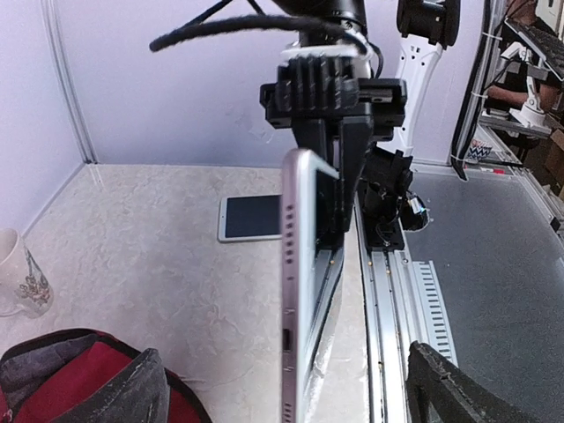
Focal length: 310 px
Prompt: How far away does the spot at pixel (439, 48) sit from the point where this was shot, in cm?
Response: 38.1

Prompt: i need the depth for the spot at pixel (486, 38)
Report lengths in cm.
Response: 49.7

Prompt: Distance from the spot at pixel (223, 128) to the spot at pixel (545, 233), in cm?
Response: 80.9

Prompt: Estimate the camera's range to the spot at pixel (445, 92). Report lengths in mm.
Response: 612

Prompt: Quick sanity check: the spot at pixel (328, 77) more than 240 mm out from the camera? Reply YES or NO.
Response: NO

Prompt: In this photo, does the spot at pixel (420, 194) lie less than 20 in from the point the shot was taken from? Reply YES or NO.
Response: NO

